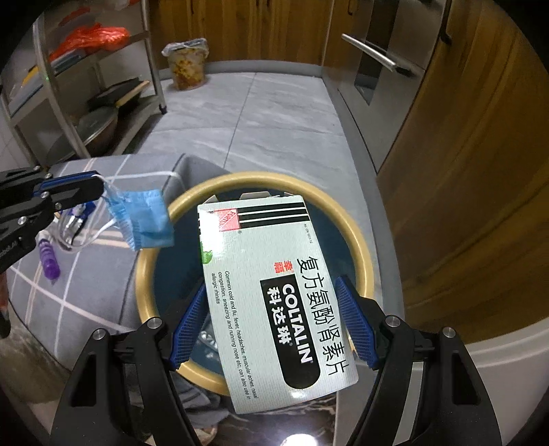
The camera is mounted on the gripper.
- farther item, the round bin near column 360, row 241 vs the white medicine box near column 270, row 302: the round bin
- closer one (pixel column 440, row 241, pixel column 230, row 71): pixel column 440, row 241
- spatial distance the round bin near column 360, row 241 to the white medicine box near column 270, row 302: 161mm
- line length pixel column 270, row 331 to pixel column 210, row 108: 1037mm
- camera depth of pixel column 270, row 331: 101mm
- pixel column 210, row 108 z-depth: 872mm
